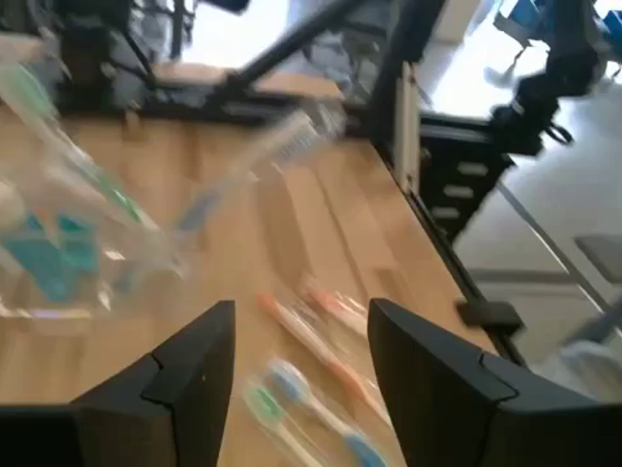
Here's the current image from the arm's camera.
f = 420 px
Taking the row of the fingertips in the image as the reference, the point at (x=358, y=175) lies above it.
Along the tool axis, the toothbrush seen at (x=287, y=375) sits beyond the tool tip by 142mm.
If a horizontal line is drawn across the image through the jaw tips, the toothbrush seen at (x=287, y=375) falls below it.
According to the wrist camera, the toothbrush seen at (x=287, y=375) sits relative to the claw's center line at 132mm down.
